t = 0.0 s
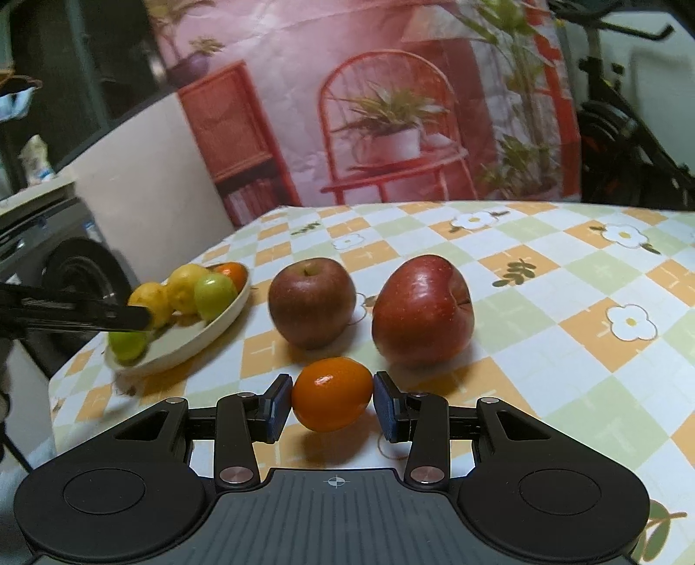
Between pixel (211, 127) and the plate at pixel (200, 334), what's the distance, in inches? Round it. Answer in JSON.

{"estimate_in": 29}

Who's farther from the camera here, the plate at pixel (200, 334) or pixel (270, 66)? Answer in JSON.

{"estimate": "pixel (270, 66)"}

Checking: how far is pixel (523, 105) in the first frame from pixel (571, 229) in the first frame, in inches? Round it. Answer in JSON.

{"estimate_in": 33}

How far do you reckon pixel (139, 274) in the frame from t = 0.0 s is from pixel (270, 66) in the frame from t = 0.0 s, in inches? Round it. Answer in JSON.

{"estimate_in": 40}

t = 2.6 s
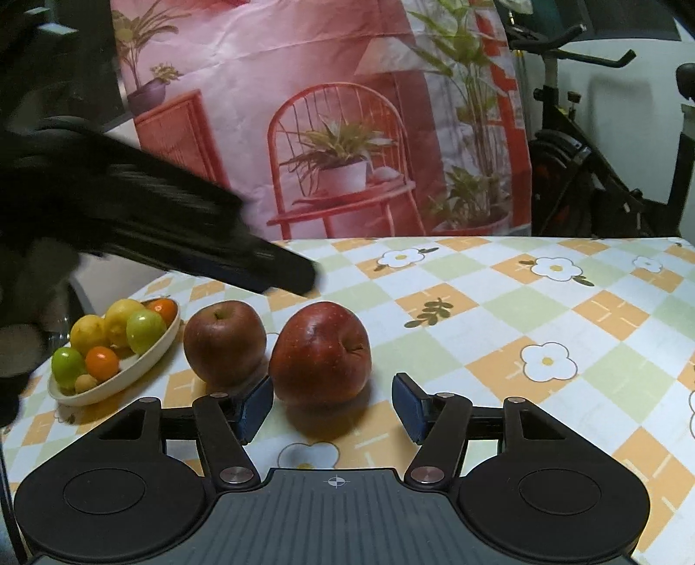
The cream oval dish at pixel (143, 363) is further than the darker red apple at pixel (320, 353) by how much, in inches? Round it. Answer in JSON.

{"estimate_in": 4}

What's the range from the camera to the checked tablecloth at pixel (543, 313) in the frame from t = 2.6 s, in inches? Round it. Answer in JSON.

{"estimate_in": 9}

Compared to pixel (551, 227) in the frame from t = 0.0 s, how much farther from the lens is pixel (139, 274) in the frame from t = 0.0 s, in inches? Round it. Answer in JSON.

{"estimate_in": 38}

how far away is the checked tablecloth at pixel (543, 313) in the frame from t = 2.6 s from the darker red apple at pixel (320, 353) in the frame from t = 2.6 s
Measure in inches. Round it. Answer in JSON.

{"estimate_in": 7}

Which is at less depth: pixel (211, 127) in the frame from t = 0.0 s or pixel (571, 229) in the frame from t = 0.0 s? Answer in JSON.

{"estimate": "pixel (571, 229) in the frame from t = 0.0 s"}

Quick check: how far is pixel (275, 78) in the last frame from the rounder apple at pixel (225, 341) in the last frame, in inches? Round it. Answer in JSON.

{"estimate_in": 32}

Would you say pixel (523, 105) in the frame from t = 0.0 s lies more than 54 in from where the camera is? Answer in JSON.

{"estimate": false}

